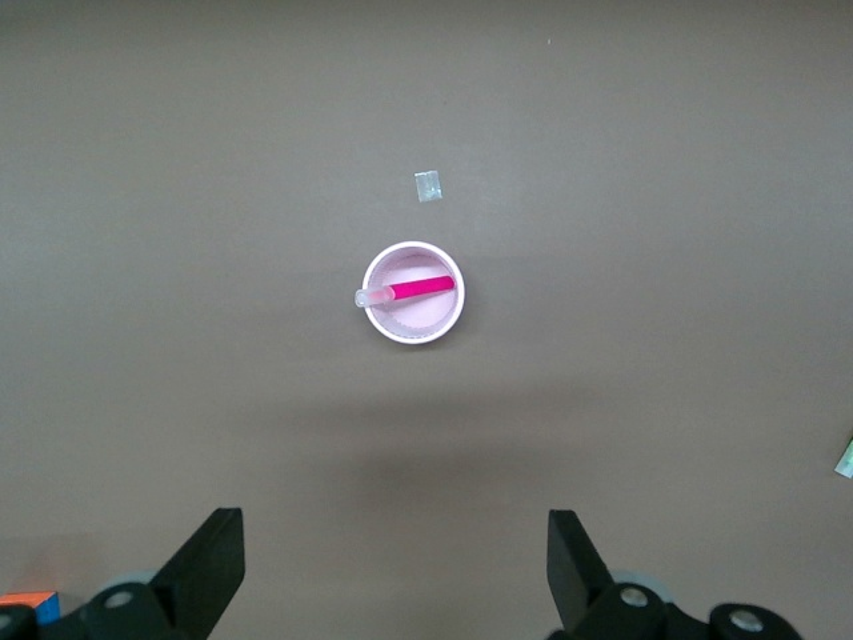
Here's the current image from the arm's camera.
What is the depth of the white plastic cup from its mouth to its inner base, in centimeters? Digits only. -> 8.5
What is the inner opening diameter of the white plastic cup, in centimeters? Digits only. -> 8.3
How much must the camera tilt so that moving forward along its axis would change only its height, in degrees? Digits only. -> 5
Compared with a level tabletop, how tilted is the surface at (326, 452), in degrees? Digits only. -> 0
